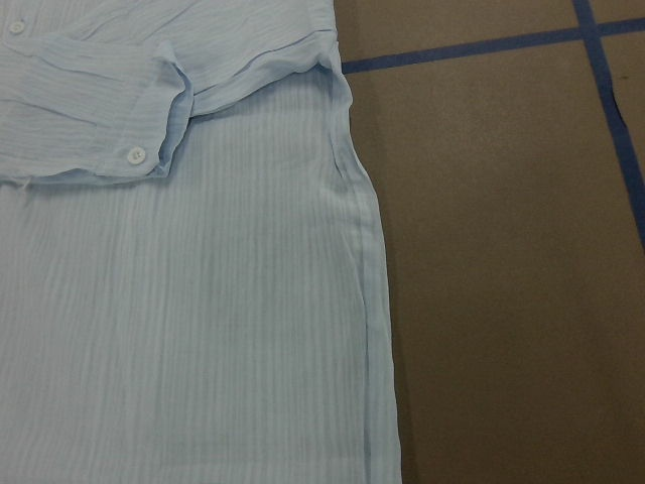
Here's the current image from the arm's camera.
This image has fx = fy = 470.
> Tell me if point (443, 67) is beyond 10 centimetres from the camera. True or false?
True
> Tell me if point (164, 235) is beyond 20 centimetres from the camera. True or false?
True
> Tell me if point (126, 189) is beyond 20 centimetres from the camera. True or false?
True
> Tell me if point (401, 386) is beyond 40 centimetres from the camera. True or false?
False
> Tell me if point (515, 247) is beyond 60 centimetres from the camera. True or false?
False
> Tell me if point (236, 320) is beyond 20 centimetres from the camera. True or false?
True
